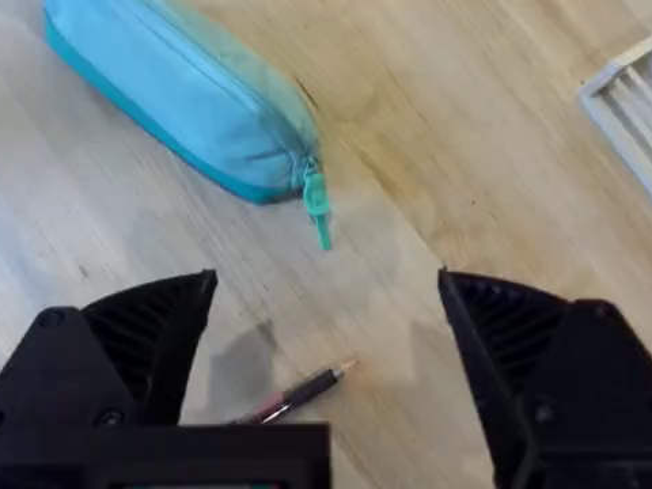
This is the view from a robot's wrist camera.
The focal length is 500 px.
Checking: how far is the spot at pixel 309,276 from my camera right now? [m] Somewhere near 0.362 m.
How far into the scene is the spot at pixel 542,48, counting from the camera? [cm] Estimated at 41.2 cm.
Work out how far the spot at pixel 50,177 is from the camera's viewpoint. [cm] Roughly 36.1 cm.
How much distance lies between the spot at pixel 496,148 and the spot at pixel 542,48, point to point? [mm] Straight line: 101 mm.
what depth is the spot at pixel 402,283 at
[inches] Approximately 14.4 in.
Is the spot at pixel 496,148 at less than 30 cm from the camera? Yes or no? No.
